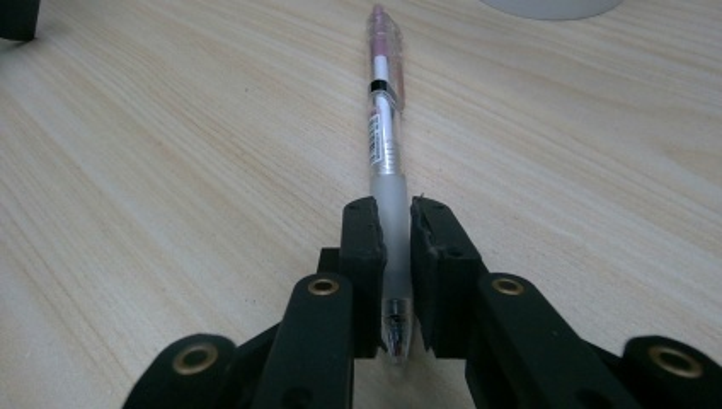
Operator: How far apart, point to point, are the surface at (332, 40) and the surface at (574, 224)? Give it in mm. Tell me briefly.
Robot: Around 128 millimeters, point to point.
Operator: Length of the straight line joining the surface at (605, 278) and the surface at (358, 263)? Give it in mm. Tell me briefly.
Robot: Looks like 80 millimeters.
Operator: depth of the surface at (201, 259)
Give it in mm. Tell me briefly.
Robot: Looks like 117 millimeters.
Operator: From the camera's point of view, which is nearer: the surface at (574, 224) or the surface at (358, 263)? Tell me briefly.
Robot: The surface at (358, 263) is closer to the camera.
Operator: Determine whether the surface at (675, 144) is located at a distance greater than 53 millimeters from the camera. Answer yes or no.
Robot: yes
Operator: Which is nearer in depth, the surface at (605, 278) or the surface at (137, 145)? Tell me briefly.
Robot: The closer one is the surface at (605, 278).
